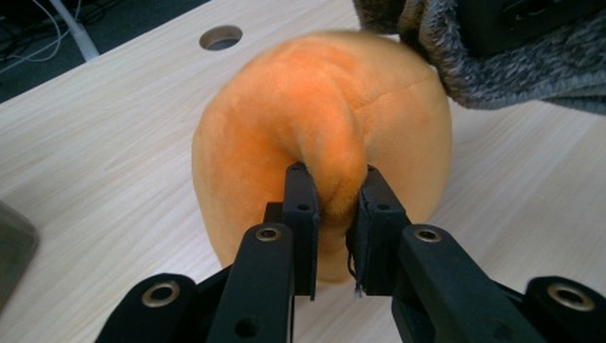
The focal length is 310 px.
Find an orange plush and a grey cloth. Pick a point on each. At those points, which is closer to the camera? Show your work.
Orange plush: pixel (333, 105), depth: about 9.0 cm
Grey cloth: pixel (549, 70), depth: about 11.5 cm
Compare the depths: 9.0 < 11.5
Closer: orange plush
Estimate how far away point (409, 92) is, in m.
0.102
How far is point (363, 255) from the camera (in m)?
0.080
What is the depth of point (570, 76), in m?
0.112
